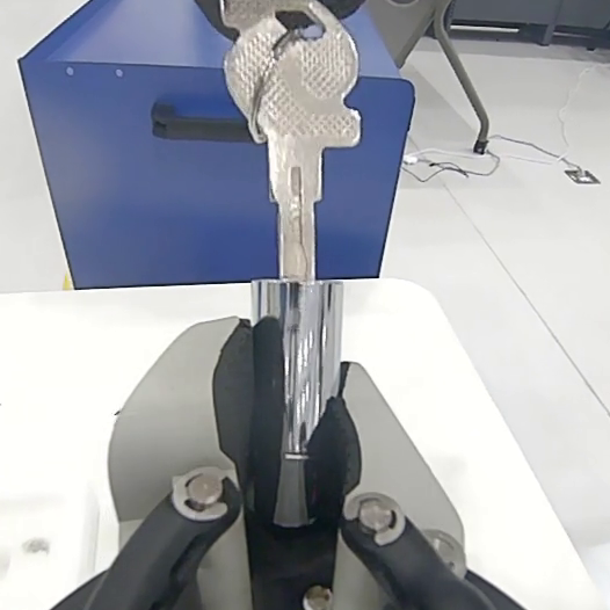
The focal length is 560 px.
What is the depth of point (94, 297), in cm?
63.4
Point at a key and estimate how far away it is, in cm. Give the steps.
Position in the image: (291, 71)
Opposite edges: (252, 135), (360, 131)
Span in pixels = √((360 − 252)² + (135 − 131)²) = 108 px
Physical span ≈ 2.1 cm
Distance = focal length × physical span / span in pixels = 560 × 2.1 / 108 = 10.9 cm
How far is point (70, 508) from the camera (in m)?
0.40
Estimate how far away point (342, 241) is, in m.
0.70
